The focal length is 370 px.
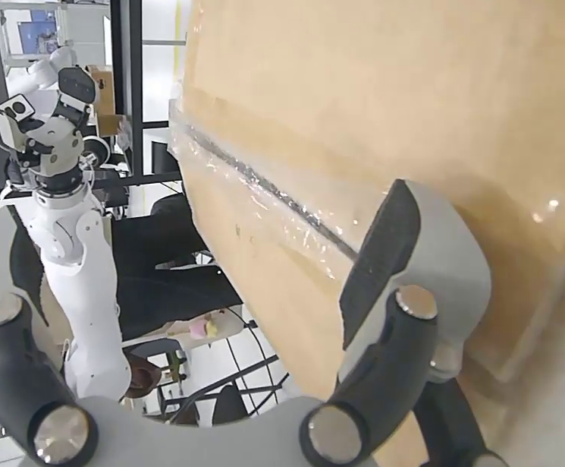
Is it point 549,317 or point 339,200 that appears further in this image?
point 339,200

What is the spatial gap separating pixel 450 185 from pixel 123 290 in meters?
0.984

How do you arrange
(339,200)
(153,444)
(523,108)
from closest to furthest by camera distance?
1. (153,444)
2. (523,108)
3. (339,200)

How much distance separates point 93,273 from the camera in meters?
0.546

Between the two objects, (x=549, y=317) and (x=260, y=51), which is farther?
(x=260, y=51)

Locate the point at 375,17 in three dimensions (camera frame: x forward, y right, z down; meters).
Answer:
(0.120, 0.032, -0.072)

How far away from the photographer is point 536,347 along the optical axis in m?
0.111

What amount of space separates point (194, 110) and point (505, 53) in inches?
9.32

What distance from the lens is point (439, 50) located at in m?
0.104

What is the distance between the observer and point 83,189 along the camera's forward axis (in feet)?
1.582

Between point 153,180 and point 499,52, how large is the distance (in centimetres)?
88.9

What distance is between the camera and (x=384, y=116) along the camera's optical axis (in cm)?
12.4

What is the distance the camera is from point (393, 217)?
0.323ft

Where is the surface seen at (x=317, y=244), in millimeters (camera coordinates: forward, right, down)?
(168, 13, 6)

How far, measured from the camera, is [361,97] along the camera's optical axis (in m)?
0.132

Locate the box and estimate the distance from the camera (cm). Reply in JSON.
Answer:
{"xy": [462, 71], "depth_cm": 10.0}

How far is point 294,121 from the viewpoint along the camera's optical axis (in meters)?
0.168

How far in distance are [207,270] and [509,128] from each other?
1.043m
